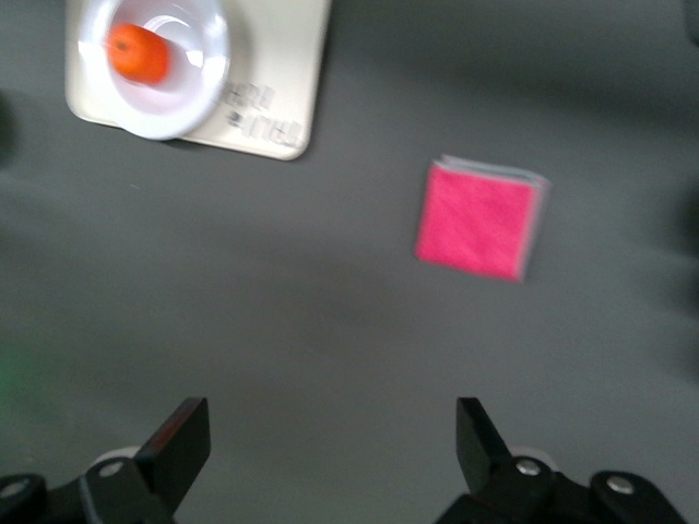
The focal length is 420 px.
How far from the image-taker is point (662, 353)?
0.468 m

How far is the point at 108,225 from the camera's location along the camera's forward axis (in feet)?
2.125

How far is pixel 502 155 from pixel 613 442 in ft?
1.200

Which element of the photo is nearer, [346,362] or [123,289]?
[346,362]

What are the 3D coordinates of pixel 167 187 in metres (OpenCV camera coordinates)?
(-0.266, -0.110, 0.606)

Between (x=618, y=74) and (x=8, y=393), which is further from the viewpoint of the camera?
(x=8, y=393)

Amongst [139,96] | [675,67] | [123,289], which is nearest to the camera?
[675,67]

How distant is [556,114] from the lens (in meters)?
0.453

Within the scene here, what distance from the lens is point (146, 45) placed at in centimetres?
52.2

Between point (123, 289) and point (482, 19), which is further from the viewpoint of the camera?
point (123, 289)

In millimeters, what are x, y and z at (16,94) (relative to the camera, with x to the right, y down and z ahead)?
(-524, -265, 654)

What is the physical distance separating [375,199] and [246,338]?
0.910ft

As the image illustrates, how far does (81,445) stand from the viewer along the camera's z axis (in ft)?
2.461

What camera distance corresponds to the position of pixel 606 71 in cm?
43.3

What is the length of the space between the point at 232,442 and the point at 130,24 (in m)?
0.600

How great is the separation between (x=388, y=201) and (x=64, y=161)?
516mm

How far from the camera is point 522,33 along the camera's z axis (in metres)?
0.448

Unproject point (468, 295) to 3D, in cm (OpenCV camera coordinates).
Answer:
(14.1, 3.8, 51.5)

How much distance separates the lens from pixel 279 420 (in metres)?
0.624

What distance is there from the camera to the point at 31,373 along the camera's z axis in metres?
0.754

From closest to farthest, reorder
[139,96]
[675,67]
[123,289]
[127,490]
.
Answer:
[127,490], [675,67], [139,96], [123,289]

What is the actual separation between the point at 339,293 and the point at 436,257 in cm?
13.9

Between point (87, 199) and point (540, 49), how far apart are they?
25.86 inches
